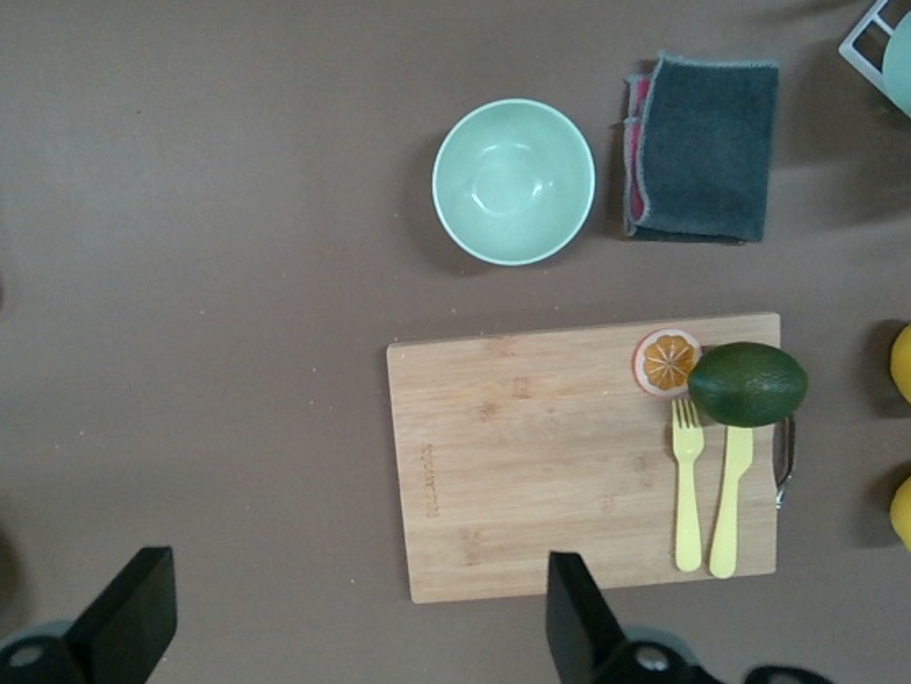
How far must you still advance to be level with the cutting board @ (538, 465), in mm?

373

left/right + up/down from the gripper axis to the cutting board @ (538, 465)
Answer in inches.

right 4.9, down 3.8

